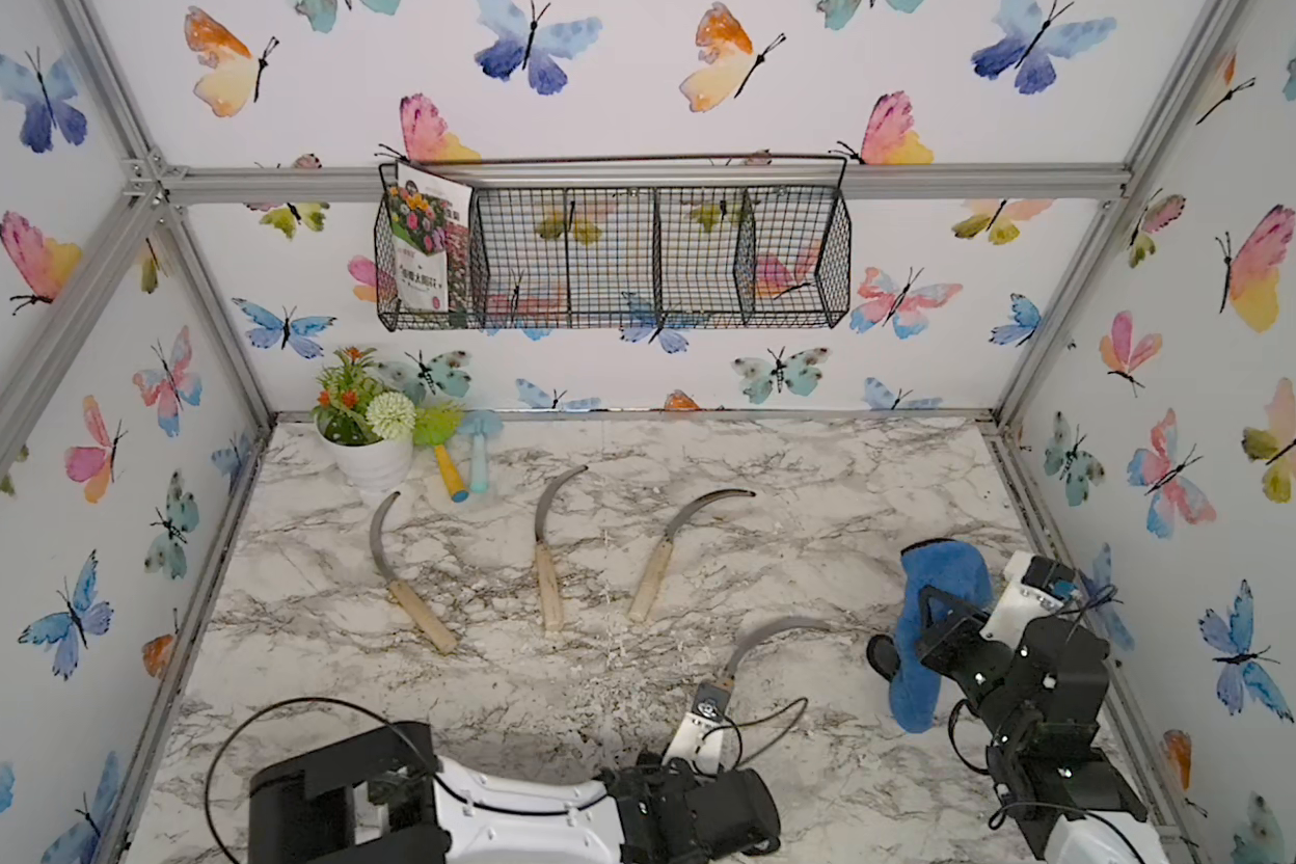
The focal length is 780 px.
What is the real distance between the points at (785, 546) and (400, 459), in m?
0.55
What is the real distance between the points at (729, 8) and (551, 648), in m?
0.75
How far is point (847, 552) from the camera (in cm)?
107.5
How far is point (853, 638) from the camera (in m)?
0.99
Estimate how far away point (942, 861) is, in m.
0.82
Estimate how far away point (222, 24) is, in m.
0.84
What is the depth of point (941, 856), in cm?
82.5
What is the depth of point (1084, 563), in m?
1.09
